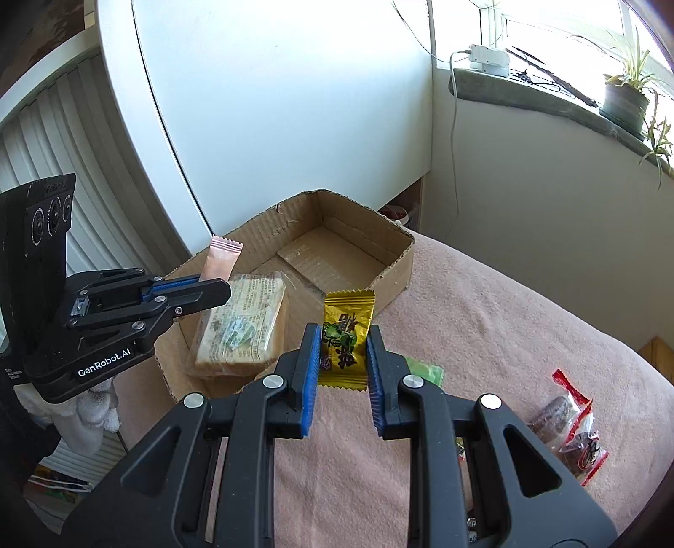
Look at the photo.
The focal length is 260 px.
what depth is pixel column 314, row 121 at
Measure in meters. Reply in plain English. The camera sees pixel column 314, row 121 at a depth of 0.359 meters.
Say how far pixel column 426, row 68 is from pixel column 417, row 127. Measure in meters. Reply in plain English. The direct distance between pixel column 426, row 68 and pixel column 417, row 127 works out to 0.164 meters.
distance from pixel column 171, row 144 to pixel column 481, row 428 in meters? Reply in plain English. Pixel column 481, row 428 lies at a distance from pixel column 171, row 144 of about 0.339 meters.
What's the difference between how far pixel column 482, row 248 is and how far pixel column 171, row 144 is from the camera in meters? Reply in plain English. Pixel column 482, row 248 is more remote from the camera than pixel column 171, row 144 by 0.473 meters.
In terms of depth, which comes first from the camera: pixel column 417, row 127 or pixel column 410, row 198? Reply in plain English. Of pixel column 417, row 127 and pixel column 410, row 198, nearest the camera position is pixel column 417, row 127.
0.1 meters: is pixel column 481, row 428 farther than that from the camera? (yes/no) No
